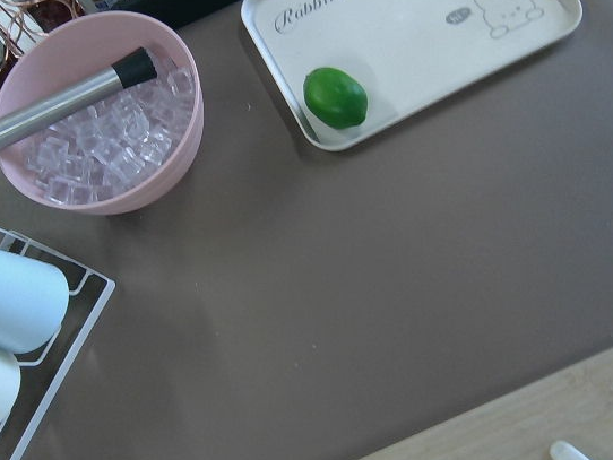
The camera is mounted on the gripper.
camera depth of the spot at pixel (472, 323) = 18.3 inches
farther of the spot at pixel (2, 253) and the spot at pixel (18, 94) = the spot at pixel (18, 94)
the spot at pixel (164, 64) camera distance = 19.9 inches
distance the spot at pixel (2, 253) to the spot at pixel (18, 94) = 7.3 inches
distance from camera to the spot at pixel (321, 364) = 18.5 inches
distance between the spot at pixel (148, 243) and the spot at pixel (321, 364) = 8.3 inches
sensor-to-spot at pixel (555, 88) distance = 20.5 inches
